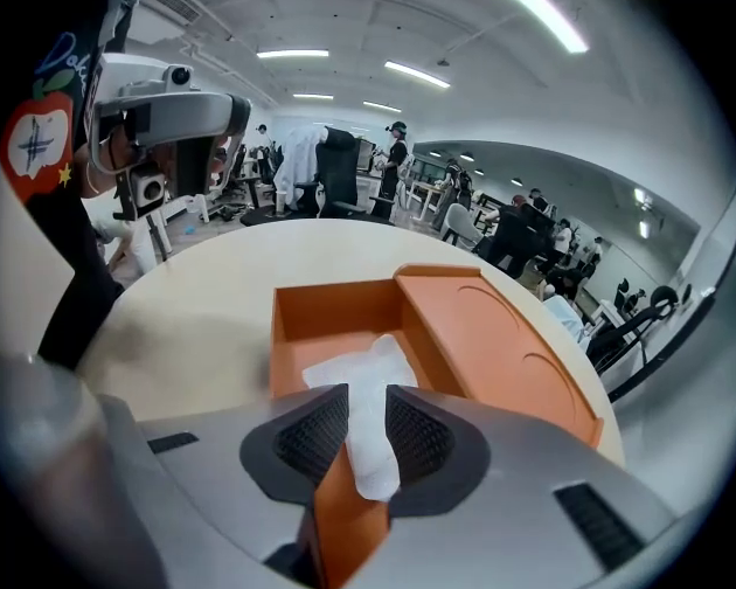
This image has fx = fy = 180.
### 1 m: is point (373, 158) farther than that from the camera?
yes

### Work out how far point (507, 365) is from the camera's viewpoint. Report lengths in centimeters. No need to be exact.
12 cm

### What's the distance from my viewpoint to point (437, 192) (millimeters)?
3340 mm

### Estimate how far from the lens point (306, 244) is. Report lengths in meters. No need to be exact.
0.36 m

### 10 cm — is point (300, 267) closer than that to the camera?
no

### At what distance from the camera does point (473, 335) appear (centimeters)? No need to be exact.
14 cm

